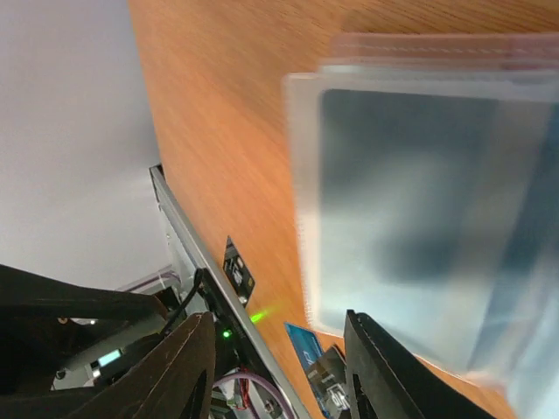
depth check: the spot at (169,173) vs the spot at (400,124), which is farther
Answer:
The spot at (169,173).
need distance the spot at (138,284) to the spot at (401,96)
Use millimeters. No need to be exact.
Answer:
772 mm.
Next, the distance between the spot at (400,124) and the spot at (143,349). Use millimeters. No need to be exact.
Answer:
393 mm.
Quick one: the spot at (192,331) or the spot at (143,349), which is farther out from the camera?
Answer:
The spot at (143,349).
Which one is deeper in the image, the spot at (273,134) or the spot at (138,284)?
Answer:
The spot at (138,284).
Guess how far the spot at (401,96) is from the lens. Use millimeters. No need to be exact.
Answer:
73 mm.
Using depth, how far is the spot at (192,331) from the spot at (169,173)? Use millimeters. No need to be exact.
Answer:
416 mm.
